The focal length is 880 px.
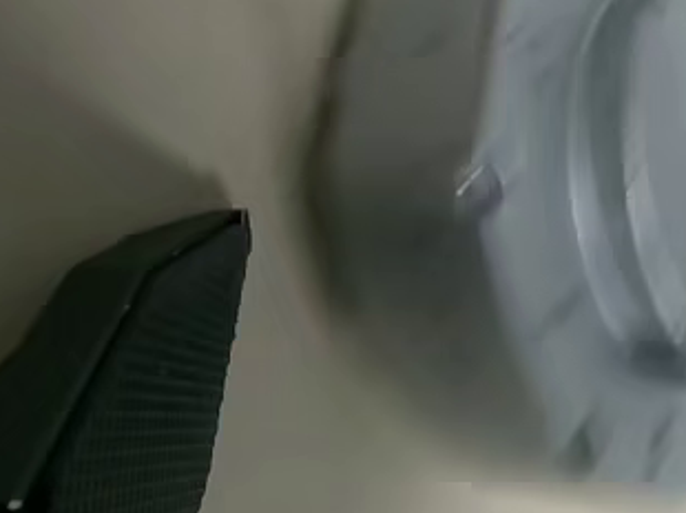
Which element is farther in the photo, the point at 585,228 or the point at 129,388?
the point at 585,228

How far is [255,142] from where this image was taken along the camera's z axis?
0.342 ft

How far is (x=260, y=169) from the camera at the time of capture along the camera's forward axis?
105 mm

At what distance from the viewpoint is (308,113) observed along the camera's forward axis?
0.360ft

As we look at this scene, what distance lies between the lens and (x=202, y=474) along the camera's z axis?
3.48 inches

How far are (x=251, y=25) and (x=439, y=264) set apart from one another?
3.7 cm

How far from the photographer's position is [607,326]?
0.330 feet

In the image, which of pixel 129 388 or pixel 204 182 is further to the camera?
pixel 204 182

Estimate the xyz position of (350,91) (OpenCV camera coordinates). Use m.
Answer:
(0.001, -0.021, 0.109)

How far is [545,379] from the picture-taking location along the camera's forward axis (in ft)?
0.310

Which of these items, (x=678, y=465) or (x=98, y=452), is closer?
(x=98, y=452)

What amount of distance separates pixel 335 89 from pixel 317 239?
0.020m

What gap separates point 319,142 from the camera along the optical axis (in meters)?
0.111

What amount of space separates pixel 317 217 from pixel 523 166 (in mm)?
29

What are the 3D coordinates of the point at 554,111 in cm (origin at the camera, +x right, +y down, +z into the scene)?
(2.4, -1.7, 9.7)

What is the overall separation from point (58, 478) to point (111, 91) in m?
0.044

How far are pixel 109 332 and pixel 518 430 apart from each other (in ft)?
0.161

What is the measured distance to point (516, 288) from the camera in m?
0.092

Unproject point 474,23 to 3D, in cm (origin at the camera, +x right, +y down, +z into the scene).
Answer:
(1.5, -2.6, 9.5)

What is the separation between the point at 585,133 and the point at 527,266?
0.019 m

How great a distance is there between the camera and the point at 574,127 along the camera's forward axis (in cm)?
9.9
